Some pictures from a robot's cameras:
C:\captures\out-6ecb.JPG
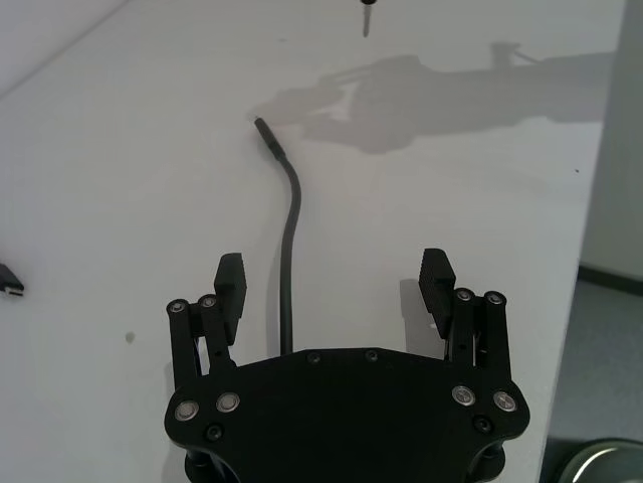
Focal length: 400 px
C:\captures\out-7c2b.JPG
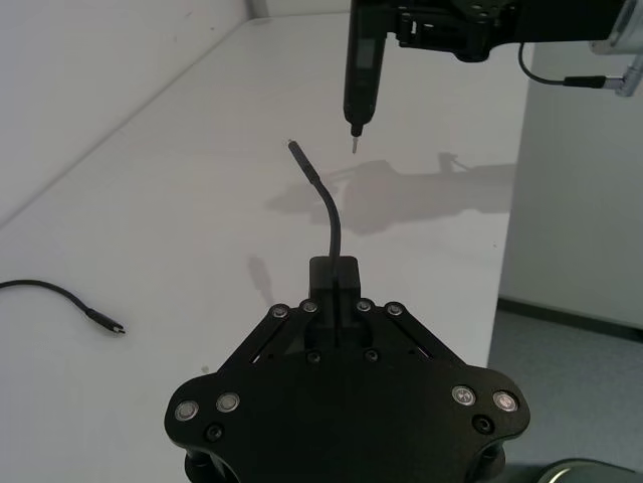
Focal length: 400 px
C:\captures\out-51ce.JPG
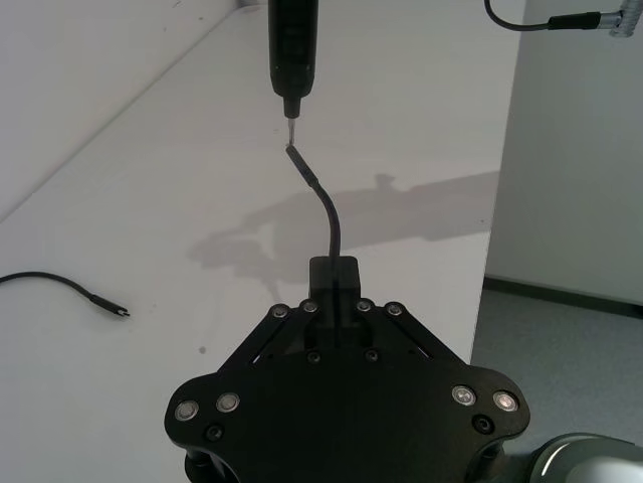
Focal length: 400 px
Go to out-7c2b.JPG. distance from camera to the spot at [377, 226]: 36.9 centimetres.
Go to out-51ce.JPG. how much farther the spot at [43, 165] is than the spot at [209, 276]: 15.3 centimetres.
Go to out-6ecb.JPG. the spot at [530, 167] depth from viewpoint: 22.9 centimetres.
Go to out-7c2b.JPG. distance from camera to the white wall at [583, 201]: 92.0 centimetres.
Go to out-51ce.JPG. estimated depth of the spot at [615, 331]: 110.0 centimetres.
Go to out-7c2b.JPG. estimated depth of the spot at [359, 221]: 37.7 centimetres.
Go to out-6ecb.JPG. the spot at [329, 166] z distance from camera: 26.1 centimetres.
